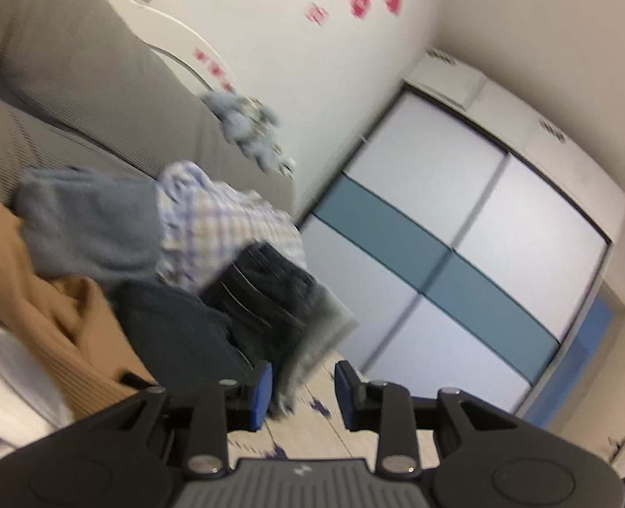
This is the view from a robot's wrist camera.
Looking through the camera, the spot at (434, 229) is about 174.9 centimetres away.
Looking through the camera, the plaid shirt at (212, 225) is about 63.4 centimetres away.
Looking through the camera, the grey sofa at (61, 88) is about 28.8 centimetres away.
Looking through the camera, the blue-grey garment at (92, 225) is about 29.5 centimetres away.
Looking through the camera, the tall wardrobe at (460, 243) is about 170.2 centimetres away.
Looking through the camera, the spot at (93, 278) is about 30.4 centimetres away.
